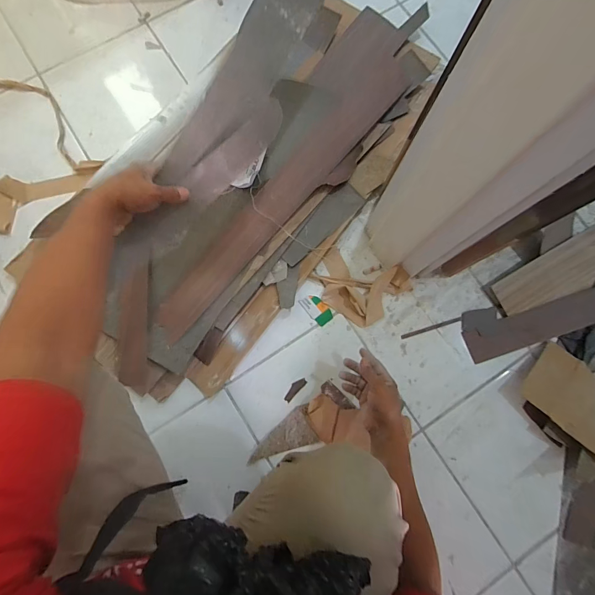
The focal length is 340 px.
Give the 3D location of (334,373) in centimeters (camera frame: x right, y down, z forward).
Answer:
(7.9, 16.3, 72.7)

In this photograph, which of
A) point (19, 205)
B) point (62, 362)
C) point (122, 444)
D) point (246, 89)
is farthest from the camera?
point (19, 205)

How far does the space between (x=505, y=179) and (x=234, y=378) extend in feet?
1.926

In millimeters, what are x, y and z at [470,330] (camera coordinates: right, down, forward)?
(387, 75, 756)

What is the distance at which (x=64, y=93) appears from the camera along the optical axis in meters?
0.848

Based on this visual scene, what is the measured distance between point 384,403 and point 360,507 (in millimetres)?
273

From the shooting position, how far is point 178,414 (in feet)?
2.315

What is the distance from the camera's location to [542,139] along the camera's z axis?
1.075 ft

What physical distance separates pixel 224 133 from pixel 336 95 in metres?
0.388

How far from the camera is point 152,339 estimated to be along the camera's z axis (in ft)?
2.235

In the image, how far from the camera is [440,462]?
2.318 feet

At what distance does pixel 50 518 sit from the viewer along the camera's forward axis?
233mm

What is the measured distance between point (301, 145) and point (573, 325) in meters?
0.723

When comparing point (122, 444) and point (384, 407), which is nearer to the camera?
point (122, 444)

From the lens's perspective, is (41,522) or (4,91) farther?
(4,91)

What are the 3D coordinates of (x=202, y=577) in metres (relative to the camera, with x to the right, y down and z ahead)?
(-0.071, 0.209, 0.252)

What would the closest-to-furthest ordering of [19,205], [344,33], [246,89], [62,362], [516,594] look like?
[62,362], [246,89], [516,594], [19,205], [344,33]

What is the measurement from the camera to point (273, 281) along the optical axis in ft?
2.453

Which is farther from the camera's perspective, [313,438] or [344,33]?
[344,33]

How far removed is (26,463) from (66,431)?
0.124ft

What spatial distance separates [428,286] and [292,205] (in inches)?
13.99

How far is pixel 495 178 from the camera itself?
0.400 meters

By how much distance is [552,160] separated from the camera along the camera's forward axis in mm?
346
